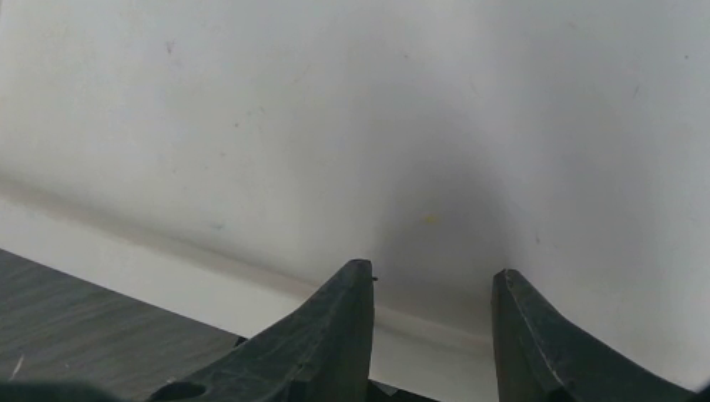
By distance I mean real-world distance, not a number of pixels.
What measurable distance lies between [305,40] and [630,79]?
3.06 inches

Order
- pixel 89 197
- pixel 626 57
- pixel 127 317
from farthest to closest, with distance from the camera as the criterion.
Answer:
pixel 127 317 > pixel 89 197 > pixel 626 57

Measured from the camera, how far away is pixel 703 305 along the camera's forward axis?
132 mm

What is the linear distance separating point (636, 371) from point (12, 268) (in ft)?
1.60

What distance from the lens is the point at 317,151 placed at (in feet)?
0.51

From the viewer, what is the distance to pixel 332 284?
131 millimetres

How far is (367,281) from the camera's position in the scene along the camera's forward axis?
0.443 ft

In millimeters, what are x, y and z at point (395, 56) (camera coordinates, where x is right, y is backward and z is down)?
(10, -148, -35)

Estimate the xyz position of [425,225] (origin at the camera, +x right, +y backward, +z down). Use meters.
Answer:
(0.018, -0.150, 0.006)

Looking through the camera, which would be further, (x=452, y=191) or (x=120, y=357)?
(x=120, y=357)

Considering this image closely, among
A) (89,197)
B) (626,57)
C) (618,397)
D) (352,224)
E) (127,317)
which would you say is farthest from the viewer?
(127,317)

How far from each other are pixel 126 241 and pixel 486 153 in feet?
0.31

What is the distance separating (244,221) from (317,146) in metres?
0.03

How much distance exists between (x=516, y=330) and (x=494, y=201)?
5.0cm

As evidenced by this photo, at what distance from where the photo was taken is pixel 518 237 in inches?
5.65

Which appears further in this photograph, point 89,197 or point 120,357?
point 120,357

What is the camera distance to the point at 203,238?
0.17m

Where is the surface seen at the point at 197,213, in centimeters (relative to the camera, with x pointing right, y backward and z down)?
(-4.0, -16.7, 0.3)

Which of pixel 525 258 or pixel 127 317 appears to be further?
pixel 127 317

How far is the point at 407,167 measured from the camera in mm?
150

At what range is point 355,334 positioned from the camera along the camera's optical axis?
0.12 meters

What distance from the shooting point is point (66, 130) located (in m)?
0.18

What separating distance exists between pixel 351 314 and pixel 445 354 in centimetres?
4.2
